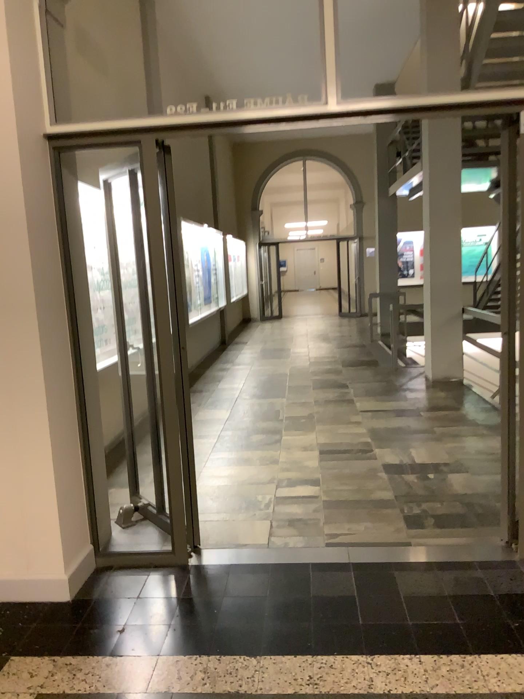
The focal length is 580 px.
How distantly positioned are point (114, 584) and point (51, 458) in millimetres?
694

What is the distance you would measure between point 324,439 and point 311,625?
249cm

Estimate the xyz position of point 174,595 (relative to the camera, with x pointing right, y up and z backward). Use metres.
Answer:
(-0.39, -1.16, -2.65)

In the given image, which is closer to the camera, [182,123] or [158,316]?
[182,123]

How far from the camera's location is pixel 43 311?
2625mm

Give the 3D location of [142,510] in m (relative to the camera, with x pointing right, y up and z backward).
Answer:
(-0.72, -1.02, -3.52)

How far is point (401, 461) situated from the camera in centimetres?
422

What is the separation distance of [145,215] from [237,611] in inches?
71.8

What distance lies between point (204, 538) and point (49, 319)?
147 centimetres

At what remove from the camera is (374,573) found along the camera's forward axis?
108 inches

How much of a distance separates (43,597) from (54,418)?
0.83 metres

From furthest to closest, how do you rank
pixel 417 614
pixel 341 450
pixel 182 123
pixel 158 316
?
pixel 341 450 > pixel 158 316 > pixel 182 123 > pixel 417 614

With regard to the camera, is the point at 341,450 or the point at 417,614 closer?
the point at 417,614

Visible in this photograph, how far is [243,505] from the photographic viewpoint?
3650 mm

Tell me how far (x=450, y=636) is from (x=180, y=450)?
1512 mm

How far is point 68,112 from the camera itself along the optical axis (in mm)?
2748

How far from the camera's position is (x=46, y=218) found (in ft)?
8.75

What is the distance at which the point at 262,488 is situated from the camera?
12.8ft

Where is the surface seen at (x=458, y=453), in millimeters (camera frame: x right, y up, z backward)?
(1464, -825, -4301)

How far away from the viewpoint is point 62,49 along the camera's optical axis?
2.72 m

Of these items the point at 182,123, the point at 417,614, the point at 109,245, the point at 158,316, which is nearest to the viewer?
the point at 417,614

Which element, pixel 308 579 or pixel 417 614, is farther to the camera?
pixel 308 579

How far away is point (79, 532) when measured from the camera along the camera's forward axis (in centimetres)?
284
